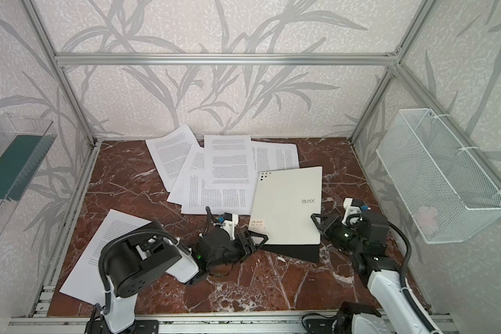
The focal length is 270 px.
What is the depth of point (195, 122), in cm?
121.6
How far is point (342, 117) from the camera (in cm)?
120.6
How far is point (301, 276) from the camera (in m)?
0.86
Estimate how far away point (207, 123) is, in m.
1.22
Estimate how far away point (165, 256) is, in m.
0.51
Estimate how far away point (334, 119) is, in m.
1.22
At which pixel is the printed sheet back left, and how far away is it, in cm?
(170, 147), 121.5 cm
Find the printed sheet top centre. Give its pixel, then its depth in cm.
(227, 159), 116.3 cm
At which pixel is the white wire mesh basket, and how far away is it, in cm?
(443, 197), 78.9 cm
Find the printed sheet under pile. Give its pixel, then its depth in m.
(192, 160), 1.159 m
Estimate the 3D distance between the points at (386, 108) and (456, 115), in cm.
31.0
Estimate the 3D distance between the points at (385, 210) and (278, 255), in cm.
50.0
